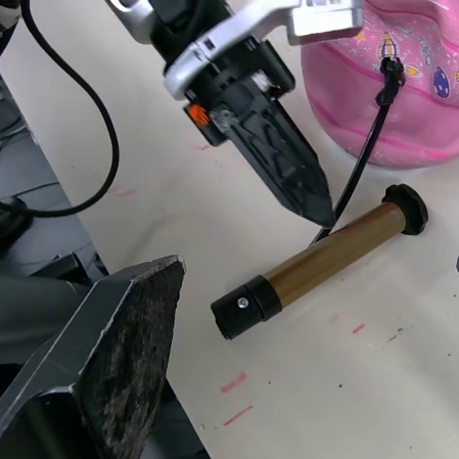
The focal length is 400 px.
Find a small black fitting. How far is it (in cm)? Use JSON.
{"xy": [404, 196], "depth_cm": 33.7}
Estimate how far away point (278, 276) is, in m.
0.290
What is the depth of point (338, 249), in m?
0.309
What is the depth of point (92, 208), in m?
0.356
